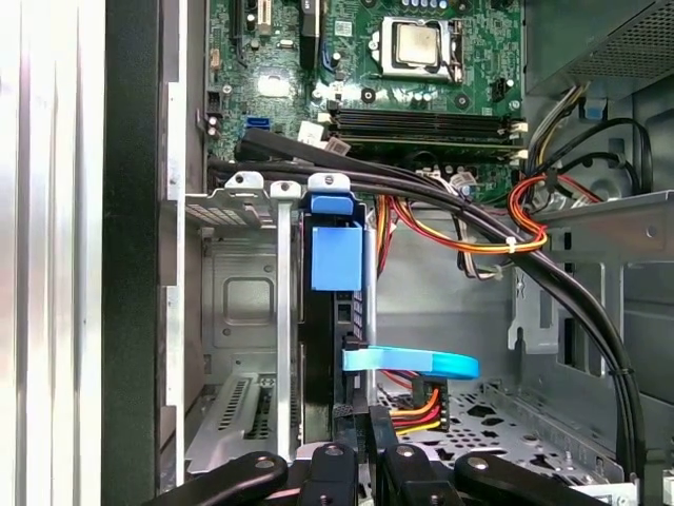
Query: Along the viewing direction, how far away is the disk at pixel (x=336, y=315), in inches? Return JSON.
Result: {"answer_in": 6.9}
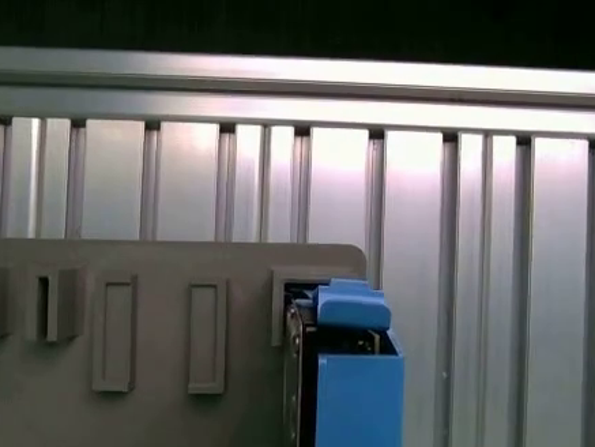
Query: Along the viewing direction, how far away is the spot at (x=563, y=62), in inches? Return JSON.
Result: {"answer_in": 43.8}
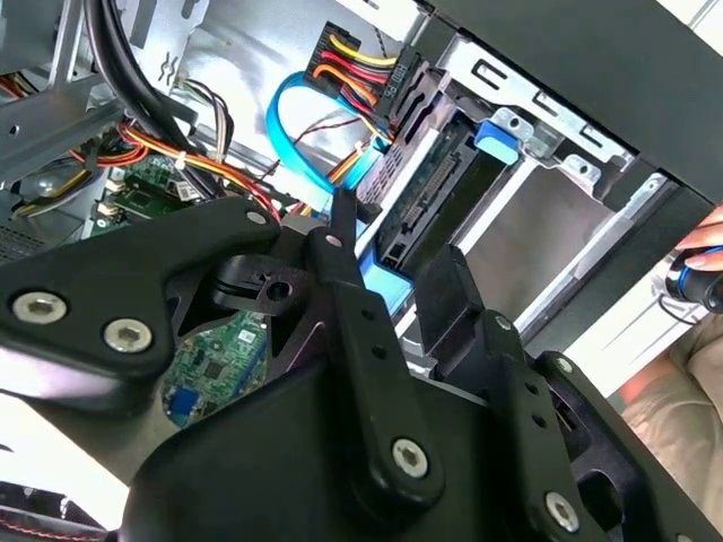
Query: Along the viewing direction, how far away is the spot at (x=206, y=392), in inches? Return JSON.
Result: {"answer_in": 17.2}
